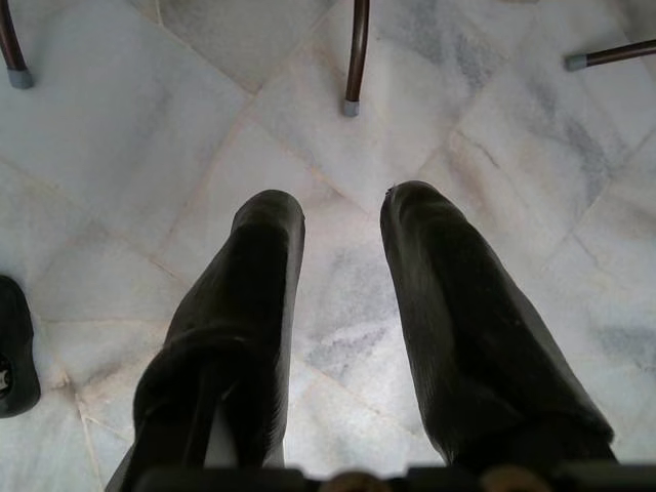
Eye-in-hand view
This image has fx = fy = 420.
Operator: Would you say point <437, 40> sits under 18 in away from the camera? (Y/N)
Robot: N
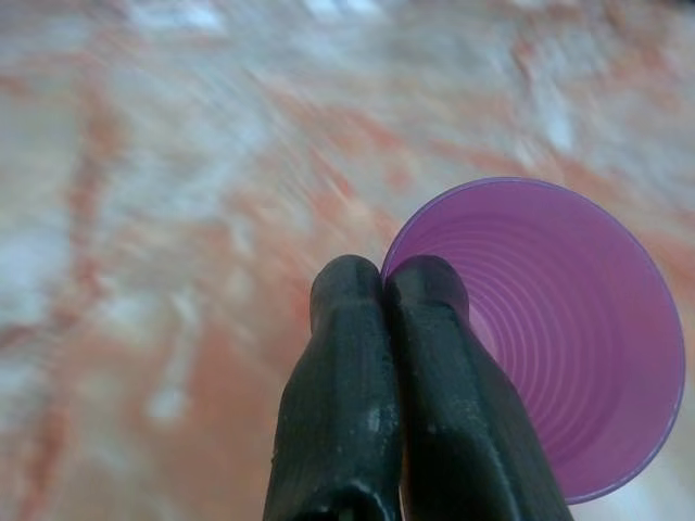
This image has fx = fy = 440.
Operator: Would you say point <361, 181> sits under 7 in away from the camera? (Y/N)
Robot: N
